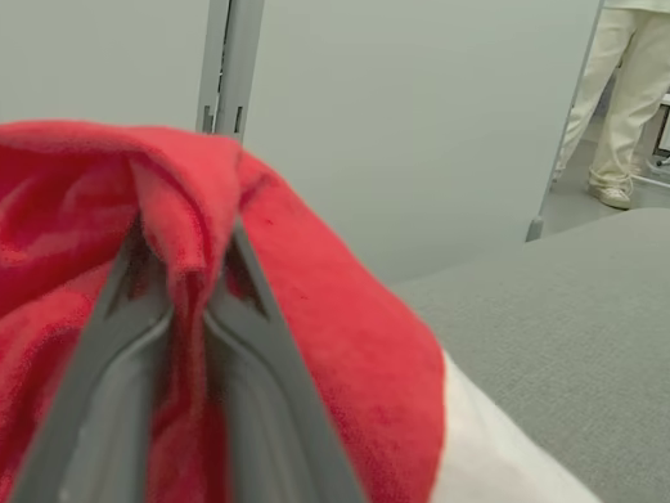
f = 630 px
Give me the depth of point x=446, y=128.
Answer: 115.5 cm
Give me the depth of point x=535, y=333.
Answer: 64.6 cm
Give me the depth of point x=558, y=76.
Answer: 140.5 cm
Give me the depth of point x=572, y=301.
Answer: 73.3 cm
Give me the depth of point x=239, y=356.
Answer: 7.4 cm
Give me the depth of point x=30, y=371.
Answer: 8.9 cm
